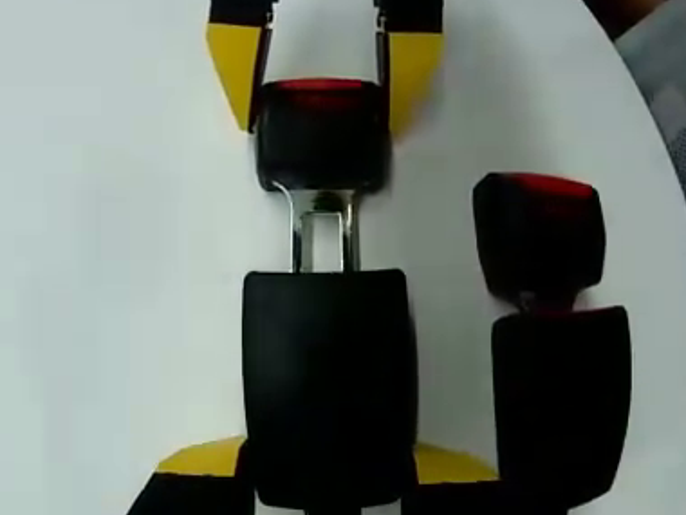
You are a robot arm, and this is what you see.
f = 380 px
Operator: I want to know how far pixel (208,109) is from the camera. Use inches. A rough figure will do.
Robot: 7 inches
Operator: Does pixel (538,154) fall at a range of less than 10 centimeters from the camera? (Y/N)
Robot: N
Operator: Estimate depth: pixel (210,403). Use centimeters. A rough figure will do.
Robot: 13 centimeters
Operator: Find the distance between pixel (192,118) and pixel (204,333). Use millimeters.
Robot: 104 millimeters
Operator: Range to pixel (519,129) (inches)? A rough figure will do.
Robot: 7 inches
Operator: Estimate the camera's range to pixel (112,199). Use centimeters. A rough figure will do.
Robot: 15 centimeters
